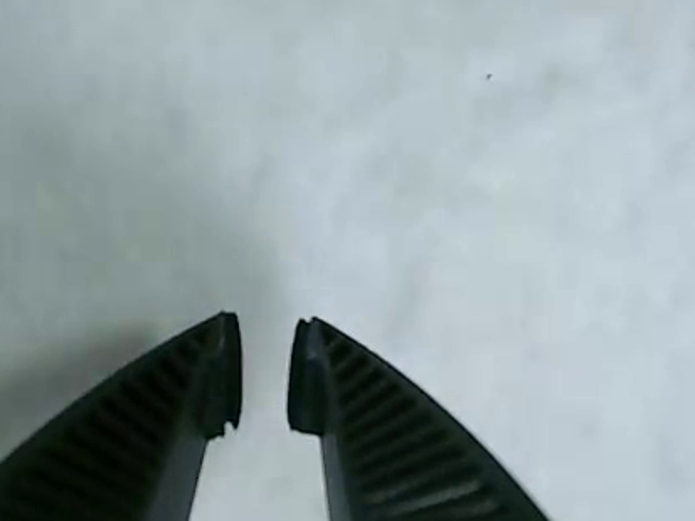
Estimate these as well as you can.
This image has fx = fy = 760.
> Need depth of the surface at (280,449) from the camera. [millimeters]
136 mm
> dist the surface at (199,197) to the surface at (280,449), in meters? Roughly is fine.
0.05 m
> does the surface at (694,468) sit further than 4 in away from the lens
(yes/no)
yes
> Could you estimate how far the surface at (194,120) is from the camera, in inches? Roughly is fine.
5 in
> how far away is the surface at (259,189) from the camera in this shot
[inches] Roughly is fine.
5 in
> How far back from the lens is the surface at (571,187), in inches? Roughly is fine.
6 in
